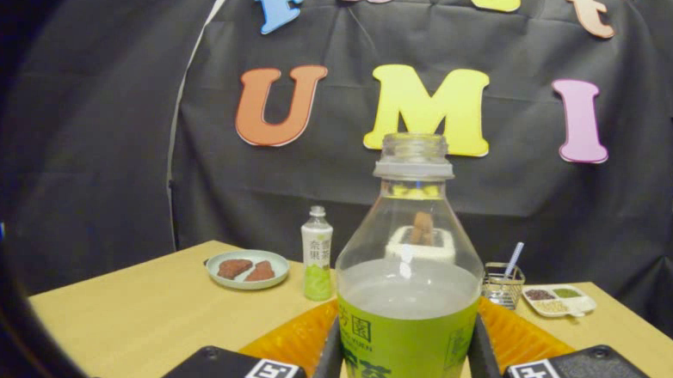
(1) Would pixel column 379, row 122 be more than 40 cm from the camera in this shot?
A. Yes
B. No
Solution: A. Yes
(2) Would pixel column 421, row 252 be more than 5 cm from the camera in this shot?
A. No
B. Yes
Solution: B. Yes
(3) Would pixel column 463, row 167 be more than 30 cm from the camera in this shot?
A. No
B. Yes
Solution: B. Yes
